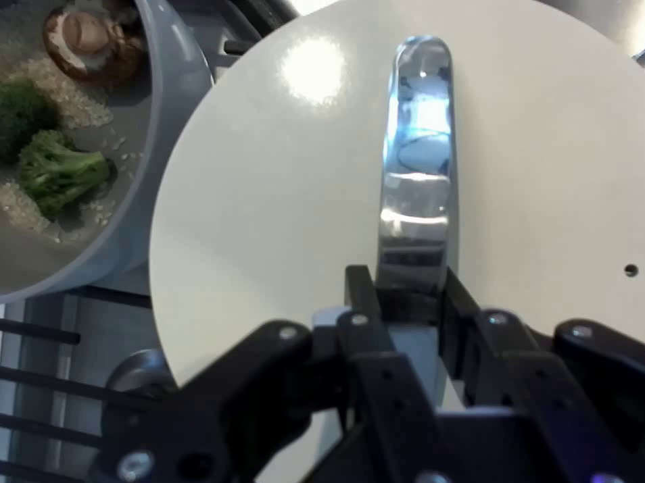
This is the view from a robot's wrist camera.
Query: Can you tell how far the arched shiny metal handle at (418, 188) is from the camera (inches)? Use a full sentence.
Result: From the lens, the arched shiny metal handle at (418, 188) is about 5.8in away.
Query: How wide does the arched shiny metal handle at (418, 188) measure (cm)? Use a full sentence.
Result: To fit around the arched shiny metal handle at (418, 188), the fingers should spread 2.1cm.
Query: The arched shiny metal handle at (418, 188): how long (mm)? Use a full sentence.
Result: End to end, the arched shiny metal handle at (418, 188) spans about 81mm.
